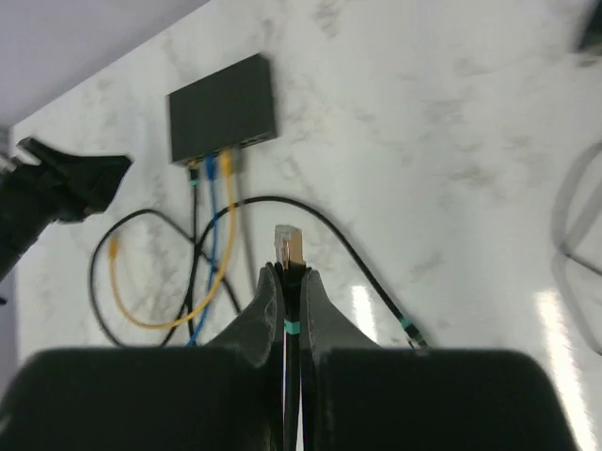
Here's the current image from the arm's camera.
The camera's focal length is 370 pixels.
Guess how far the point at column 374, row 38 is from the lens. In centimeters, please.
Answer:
38.9cm, roughly.
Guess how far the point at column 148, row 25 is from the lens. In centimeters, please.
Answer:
55.8cm, roughly.
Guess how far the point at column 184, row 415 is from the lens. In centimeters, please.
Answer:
3.1cm, roughly.
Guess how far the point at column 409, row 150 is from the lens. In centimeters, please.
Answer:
36.6cm, roughly.
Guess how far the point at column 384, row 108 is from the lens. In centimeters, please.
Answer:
38.0cm, roughly.
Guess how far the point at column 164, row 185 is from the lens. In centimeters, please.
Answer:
53.4cm, roughly.
